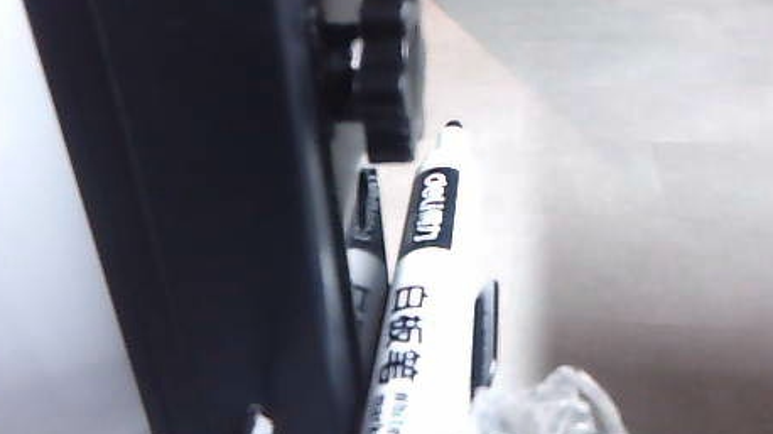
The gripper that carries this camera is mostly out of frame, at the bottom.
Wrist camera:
Question: sideways and vertical correction to aim the gripper at the black knob? Report lengths in mm. Digits only. Use signs: + is right and up.
Answer: (2, 41)

Question: Quick one: depth of the black knob? Report lengths in mm. Digits only.
Answer: 86

